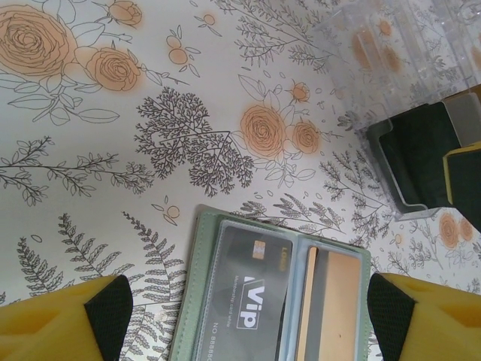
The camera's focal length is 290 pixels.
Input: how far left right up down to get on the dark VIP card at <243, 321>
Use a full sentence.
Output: The alignment correction needed for the dark VIP card at <243, 321> in the gripper frame is 2 millimeters left and 81 millimeters down.
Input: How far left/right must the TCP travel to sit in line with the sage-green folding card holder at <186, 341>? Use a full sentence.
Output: With respect to the gripper tips, the lateral displacement of the sage-green folding card holder at <186, 341> is 34 millimeters left.
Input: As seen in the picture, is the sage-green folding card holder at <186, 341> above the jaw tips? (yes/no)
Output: No.
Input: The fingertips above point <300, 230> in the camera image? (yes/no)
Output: No.
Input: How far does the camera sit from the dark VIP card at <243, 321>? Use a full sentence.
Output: The z-distance from the camera to the dark VIP card at <243, 321> is 176 millimeters.
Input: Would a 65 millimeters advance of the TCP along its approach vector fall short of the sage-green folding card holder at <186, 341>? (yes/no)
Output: No
